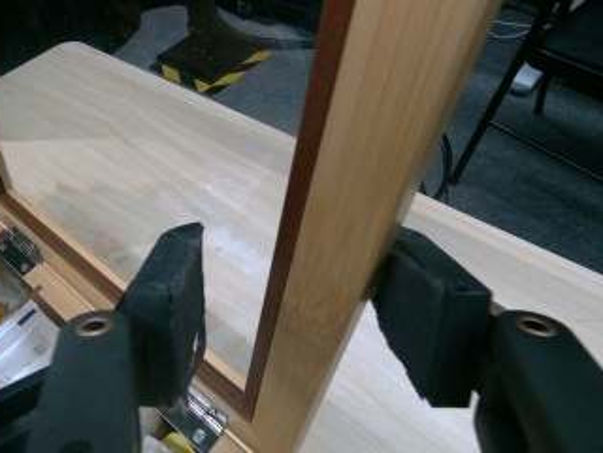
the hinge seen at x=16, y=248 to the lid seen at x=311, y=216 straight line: 21 cm
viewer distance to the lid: 8 cm
